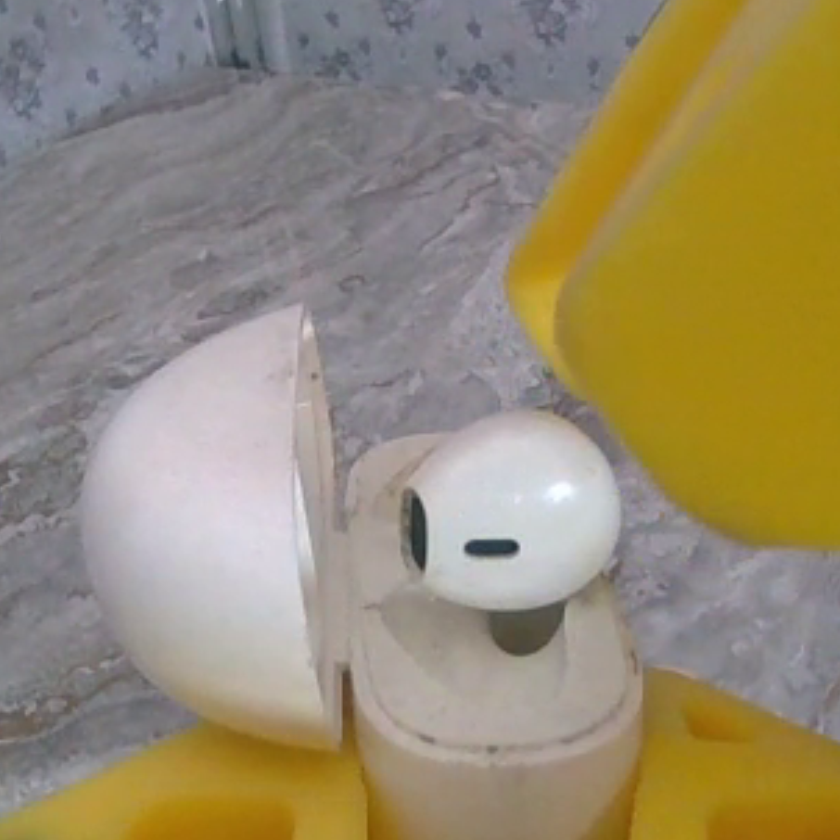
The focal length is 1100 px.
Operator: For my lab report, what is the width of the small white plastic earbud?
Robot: 1.4 cm
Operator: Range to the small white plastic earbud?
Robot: 6.9 cm
